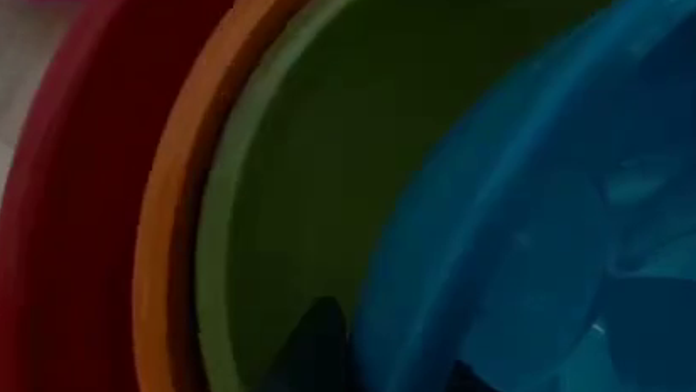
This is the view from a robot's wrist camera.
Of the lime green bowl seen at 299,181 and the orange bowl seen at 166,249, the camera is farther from the lime green bowl.
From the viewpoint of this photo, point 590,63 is 7.0 cm away.
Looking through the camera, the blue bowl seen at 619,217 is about 12.6 cm away.
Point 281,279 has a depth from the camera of 14.0 cm.
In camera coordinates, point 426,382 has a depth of 6.8 cm.
